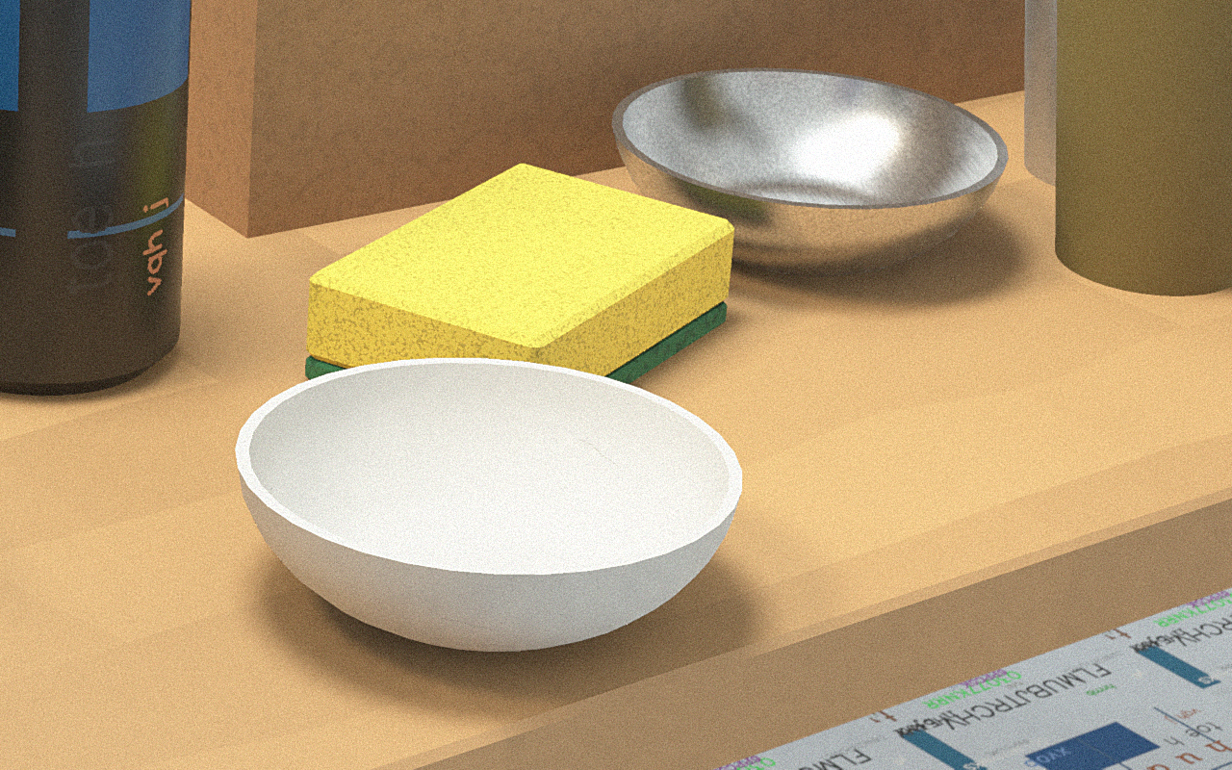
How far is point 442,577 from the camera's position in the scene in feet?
2.85

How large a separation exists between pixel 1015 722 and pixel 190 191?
180.4cm

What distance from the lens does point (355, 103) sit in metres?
1.13

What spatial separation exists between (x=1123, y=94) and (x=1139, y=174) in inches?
0.93

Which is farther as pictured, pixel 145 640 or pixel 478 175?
pixel 478 175

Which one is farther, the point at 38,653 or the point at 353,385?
the point at 353,385

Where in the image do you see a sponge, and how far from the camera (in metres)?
(527, 281), 1.031 metres

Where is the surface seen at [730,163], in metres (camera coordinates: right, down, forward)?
(0.033, -0.064, 1.175)

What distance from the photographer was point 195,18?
112.2 centimetres

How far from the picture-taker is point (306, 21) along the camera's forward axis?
1106 mm

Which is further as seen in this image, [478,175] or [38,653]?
[478,175]

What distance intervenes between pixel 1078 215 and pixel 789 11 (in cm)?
12.5

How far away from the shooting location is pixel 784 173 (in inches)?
46.38

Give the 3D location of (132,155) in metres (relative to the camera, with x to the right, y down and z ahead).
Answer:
(-0.118, -0.056, 0.993)

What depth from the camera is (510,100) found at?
1159 millimetres

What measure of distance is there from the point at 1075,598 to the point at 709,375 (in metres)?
0.12

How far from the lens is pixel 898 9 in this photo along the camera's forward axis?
4.060 ft

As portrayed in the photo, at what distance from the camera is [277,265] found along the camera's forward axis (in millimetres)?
1105
